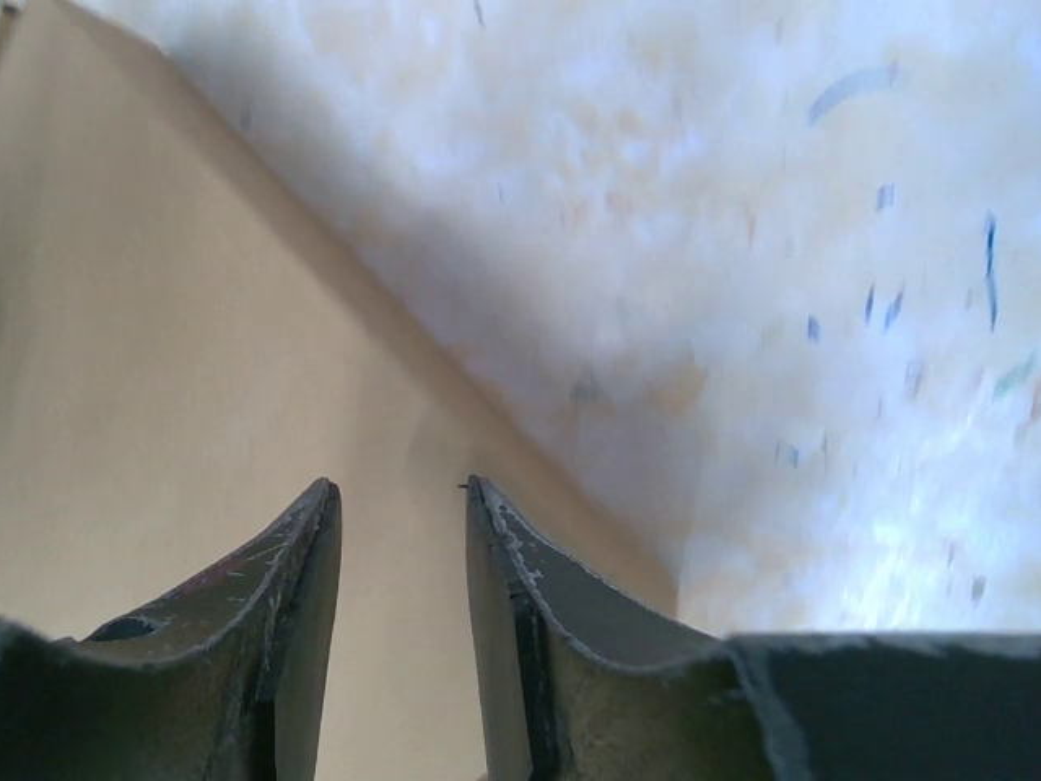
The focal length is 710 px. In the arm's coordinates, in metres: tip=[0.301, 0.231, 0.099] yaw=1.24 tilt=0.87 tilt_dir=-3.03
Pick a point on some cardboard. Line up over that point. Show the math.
Cardboard: pixel (184, 365)
Spot straight below the gripper: (447, 471)
Offset right in the picture ≈ -0.082 m
Offset up in the picture ≈ 0.023 m
Picture right, in the arm's axes = (cos(yaw), sin(yaw)) = (cos(1.24), sin(1.24)) = (0.325, 0.946)
Picture up, in the arm's axes = (-sin(yaw), cos(yaw)) = (-0.946, 0.325)
Move = offset right × picture right + offset up × picture up = -0.082 × (0.325, 0.946) + 0.023 × (-0.946, 0.325) = (-0.048, -0.070) m
New position = tip + move = (0.301, 0.231) + (-0.048, -0.070) = (0.253, 0.161) m
Length of the move = √((-0.048)² + (-0.070)²) = 0.085 m
Already lined up (within 0.02 m)? 0.085 ≥ 0.02, so no
